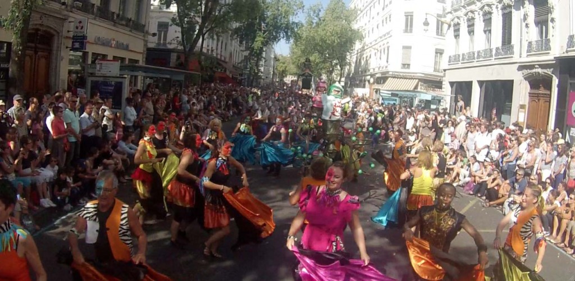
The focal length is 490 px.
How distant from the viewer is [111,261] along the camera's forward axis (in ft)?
13.1

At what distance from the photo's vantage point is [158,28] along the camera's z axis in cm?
4116

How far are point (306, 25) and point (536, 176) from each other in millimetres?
52395

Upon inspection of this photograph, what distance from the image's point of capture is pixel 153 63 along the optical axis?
41062mm

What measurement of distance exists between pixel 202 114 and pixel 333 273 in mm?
13663

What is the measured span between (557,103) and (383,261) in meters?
16.6

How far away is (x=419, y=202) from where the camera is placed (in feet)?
23.3

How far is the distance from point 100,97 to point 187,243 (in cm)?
941

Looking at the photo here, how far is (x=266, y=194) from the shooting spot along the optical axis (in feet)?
35.3

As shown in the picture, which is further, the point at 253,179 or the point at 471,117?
the point at 471,117

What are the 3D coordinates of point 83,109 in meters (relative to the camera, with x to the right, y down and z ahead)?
(-5.13, -0.77, 12.43)

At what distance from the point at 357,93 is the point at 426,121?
36.4 m

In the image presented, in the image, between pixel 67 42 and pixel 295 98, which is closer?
pixel 67 42

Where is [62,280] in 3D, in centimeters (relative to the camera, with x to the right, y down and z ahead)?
(-256, 159, 562)

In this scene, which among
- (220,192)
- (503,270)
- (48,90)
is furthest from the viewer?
(48,90)

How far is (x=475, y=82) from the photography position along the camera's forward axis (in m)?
28.3

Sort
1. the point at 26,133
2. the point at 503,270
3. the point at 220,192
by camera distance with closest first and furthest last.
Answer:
1. the point at 503,270
2. the point at 220,192
3. the point at 26,133

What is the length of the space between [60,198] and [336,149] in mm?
5832

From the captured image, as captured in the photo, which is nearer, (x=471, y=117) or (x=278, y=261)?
(x=278, y=261)

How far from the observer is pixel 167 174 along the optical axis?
738cm

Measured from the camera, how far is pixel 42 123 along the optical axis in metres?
10.4

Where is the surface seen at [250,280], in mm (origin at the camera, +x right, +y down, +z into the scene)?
(-451, 1684, 5969)

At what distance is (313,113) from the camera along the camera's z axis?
14281 mm
